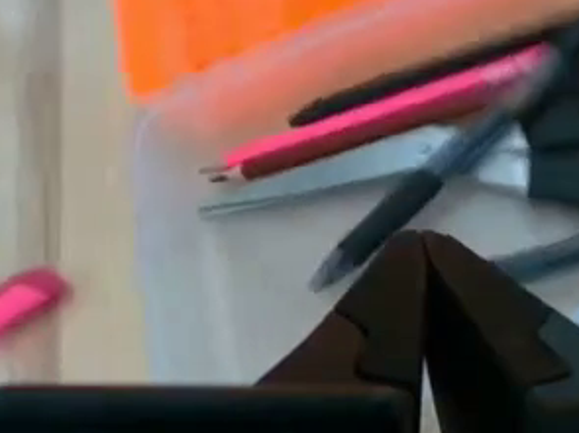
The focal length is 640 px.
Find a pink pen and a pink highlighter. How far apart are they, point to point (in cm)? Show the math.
Pink pen: pixel (442, 100), depth: about 23.4 cm
Pink highlighter: pixel (32, 290), depth: about 23.2 cm
Difference in the image plane: about 16.5 cm
Depth difference = 23.4 - 23.2 = 0.2 cm
Straight-line distance = sqrt(difference in the image plane^2 + depth difference^2) = sqrt(16.5^2 + 0.2^2) = 16.5 cm
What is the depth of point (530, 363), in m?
0.06
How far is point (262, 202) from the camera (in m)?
0.24
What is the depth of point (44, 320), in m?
0.24
